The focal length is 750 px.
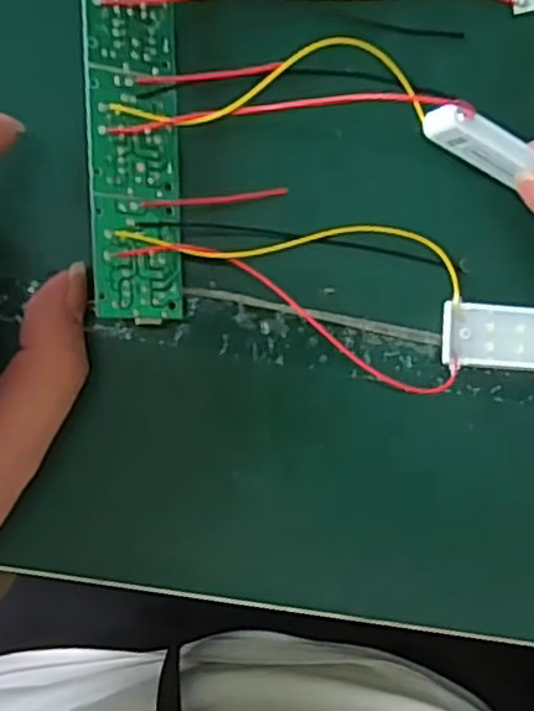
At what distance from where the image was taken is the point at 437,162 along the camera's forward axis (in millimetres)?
247

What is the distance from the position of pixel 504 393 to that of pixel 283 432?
0.249ft

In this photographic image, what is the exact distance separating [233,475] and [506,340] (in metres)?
0.100

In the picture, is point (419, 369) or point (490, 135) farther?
point (419, 369)

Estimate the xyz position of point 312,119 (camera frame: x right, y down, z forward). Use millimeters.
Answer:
(15, -73, 243)

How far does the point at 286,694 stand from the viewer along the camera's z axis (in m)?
0.301

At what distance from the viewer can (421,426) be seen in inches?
9.65

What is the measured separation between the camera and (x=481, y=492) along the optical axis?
244mm

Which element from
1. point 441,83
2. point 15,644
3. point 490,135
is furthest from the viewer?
point 15,644

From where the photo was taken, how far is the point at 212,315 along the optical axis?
244 mm

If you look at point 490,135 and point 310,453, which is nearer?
point 490,135

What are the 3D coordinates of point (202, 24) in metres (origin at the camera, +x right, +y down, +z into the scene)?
(-0.018, -0.098, 0.238)

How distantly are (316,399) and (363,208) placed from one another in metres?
0.065

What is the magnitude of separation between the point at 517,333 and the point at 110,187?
0.133 metres

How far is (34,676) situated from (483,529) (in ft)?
0.756

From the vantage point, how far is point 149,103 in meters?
0.231

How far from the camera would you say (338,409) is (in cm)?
24.5

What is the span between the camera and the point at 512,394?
247mm

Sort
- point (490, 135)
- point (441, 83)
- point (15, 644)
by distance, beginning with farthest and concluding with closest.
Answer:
1. point (15, 644)
2. point (441, 83)
3. point (490, 135)

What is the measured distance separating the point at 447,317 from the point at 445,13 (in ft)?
0.311

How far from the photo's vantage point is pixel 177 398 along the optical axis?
0.245 metres

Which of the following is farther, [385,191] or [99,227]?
[385,191]

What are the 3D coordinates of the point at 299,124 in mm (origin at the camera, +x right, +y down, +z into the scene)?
(11, -71, 243)
